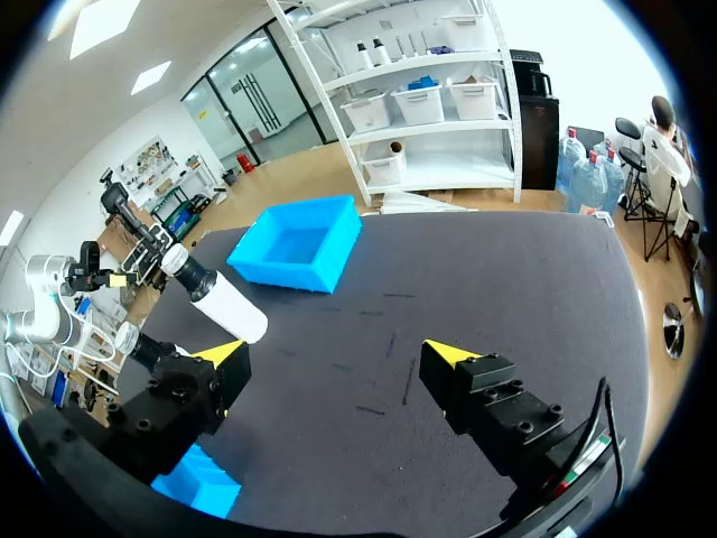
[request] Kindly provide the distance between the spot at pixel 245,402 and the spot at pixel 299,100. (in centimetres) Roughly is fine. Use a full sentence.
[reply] The real-world distance between the spot at pixel 245,402 and the spot at pixel 299,100 is approximately 379 cm.
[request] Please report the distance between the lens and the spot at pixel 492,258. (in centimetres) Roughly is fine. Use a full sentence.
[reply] Measured from the camera, the spot at pixel 492,258 is 30 cm away.
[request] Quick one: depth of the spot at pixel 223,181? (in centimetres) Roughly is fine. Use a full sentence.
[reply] The estimated depth of the spot at pixel 223,181 from the camera is 439 cm.
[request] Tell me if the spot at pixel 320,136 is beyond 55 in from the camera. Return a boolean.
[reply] true
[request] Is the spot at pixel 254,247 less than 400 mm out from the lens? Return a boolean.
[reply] false
